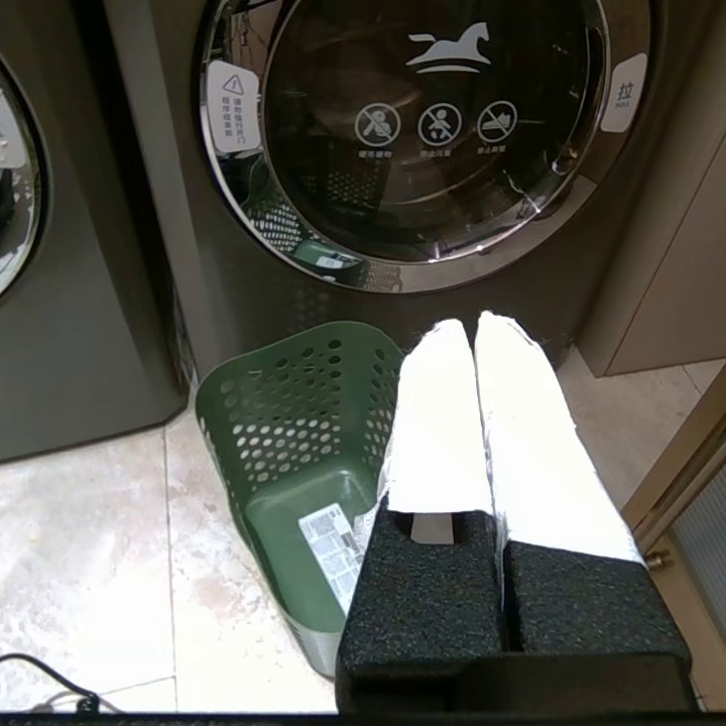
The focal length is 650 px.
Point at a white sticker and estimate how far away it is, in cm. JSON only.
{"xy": [229, 82], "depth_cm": 65.4}
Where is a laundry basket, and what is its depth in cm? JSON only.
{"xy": [296, 401], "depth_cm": 93.8}
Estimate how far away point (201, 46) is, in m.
0.62
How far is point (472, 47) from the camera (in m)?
0.70
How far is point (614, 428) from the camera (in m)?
1.15
